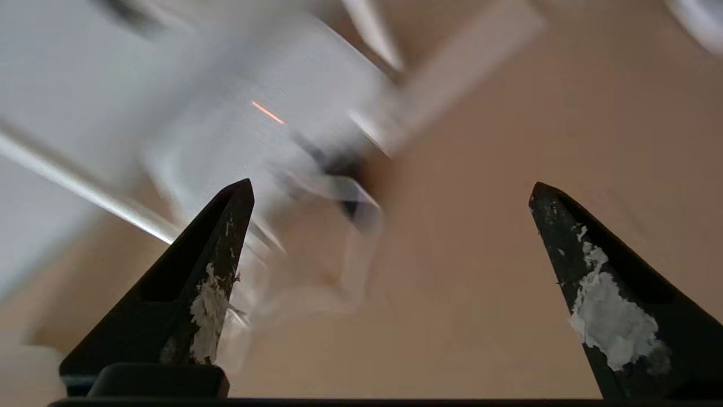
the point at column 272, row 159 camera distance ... 300 mm
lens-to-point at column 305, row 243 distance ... 300 mm
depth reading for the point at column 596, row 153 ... 251 mm
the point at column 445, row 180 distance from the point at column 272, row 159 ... 140 mm
